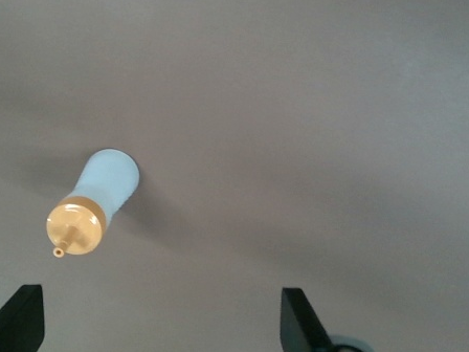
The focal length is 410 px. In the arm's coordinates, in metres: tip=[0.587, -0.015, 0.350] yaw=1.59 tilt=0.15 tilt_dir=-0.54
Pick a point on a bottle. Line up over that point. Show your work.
Bottle: pixel (97, 202)
Spot straight below the gripper: (202, 128)
Offset right in the picture ≈ -0.100 m
Offset up in the picture ≈ -0.051 m
Picture right, in the arm's axes = (cos(yaw), sin(yaw)) = (cos(1.59), sin(1.59)) = (-0.019, 1.000)
Picture up, in the arm's axes = (-sin(yaw), cos(yaw)) = (-1.000, -0.019)
Move = offset right × picture right + offset up × picture up = -0.100 × (-0.019, 1.000) + (-0.051) × (-1.000, -0.019) = (0.053, -0.099) m
New position = tip + move = (0.587, -0.015) + (0.053, -0.099) = (0.640, -0.114) m
Distance to move = √(0.053² + (-0.099)²) = 0.112 m
Already lined up (within 0.02 m)? 0.112 ≥ 0.02, so no
